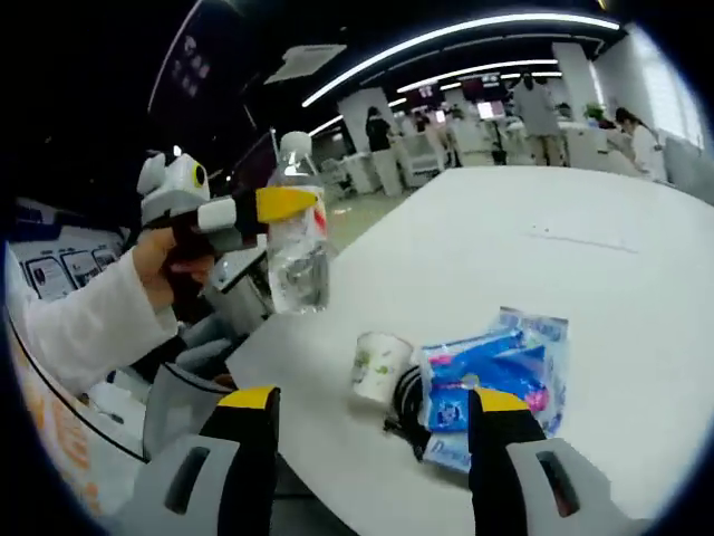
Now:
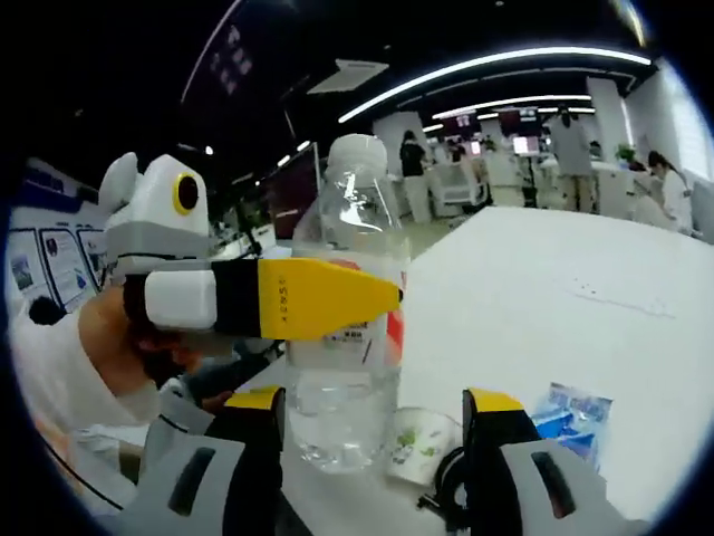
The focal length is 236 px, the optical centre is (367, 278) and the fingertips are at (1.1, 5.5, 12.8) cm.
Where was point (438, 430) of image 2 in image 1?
[389, 350]
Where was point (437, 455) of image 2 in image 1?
[392, 374]
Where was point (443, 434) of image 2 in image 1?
[394, 354]
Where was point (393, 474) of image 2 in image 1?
[353, 393]
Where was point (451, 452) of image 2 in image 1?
[406, 373]
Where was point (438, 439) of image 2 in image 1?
[391, 358]
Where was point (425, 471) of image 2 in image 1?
[381, 389]
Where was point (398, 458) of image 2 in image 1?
[357, 378]
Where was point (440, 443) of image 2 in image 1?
[393, 363]
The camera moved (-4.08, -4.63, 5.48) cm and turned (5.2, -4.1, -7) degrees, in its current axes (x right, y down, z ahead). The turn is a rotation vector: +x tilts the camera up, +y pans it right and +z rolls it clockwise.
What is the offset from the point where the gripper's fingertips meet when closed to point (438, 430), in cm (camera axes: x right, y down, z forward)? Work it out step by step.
Same point in image 1: (389, 350)
Lens distortion: too large to triangulate
Estimated depth ≈ 19.7 cm
Right of the camera ≈ 7.3 cm
Down from the camera ≈ 15.5 cm
Offset = (right, down, depth) − fingertips = (7.3, 15.5, 19.7) − (1.1, 5.5, 12.8) = (6.2, 10.0, 6.9) cm
Between the fingers? no
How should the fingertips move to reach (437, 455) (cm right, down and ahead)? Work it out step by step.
Same point in image 1: (392, 374)
Lens distortion: too large to triangulate
Estimated depth ≈ 18.2 cm
Right of the camera ≈ 7.1 cm
Down from the camera ≈ 17.8 cm
Offset = (right, down, depth) − fingertips = (7.1, 17.8, 18.2) − (1.1, 5.5, 12.8) = (6.0, 12.3, 5.4) cm
Between the fingers? no
